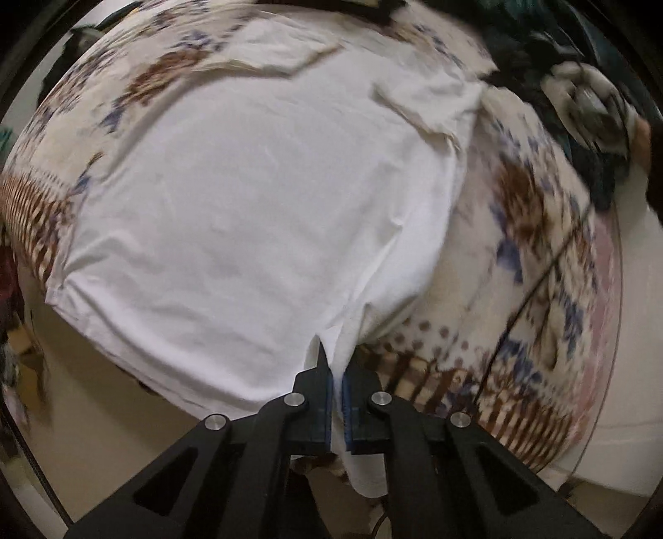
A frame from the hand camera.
Depth to the surface at <372, 317>, please.
=> 0.122 m
Judging by depth only, is the surface at <197, 211> nearer to the viewer than the surface at <480, 263>? (Y/N)
=> Y
More than 0.4 m between the camera and the surface at <178, 178>? (Y/N)
=> N
Determine the distance from the surface at <443, 371> to the surface at <373, 167>.
=> 0.187 m
How far is the surface at <197, 211> from the surface at <178, 178>?
=> 0.043 m
